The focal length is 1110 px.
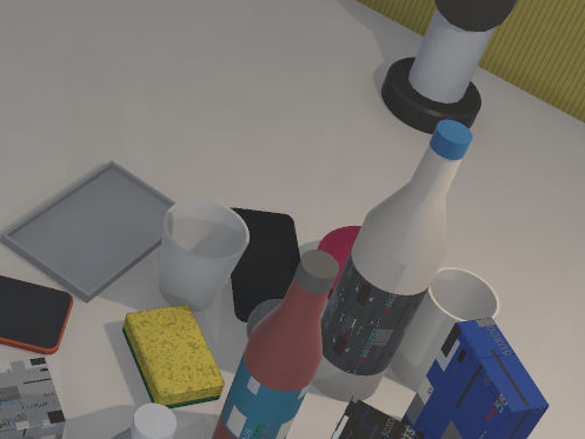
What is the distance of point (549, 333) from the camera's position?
3.939ft

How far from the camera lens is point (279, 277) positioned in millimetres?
1137

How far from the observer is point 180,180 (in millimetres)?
1217

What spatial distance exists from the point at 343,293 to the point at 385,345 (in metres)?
0.063

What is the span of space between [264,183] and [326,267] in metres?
0.432

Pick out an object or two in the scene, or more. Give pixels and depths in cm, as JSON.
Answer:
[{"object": "sponge", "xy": [172, 357], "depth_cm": 100.0}, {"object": "cup", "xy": [200, 238], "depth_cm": 109.7}, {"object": "bottle", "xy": [276, 371], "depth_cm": 87.1}]

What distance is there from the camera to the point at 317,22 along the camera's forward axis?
153.9cm

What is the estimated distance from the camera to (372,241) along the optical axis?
3.077 ft

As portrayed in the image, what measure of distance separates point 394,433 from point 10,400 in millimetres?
321

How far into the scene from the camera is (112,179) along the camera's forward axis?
1.183 m

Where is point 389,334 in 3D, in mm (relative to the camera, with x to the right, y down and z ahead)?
(86, 102, 991)

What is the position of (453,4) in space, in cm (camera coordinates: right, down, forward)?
(19.0, -25.4, 130.9)

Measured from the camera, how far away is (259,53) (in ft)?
4.735

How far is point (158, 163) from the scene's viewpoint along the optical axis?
4.029 feet
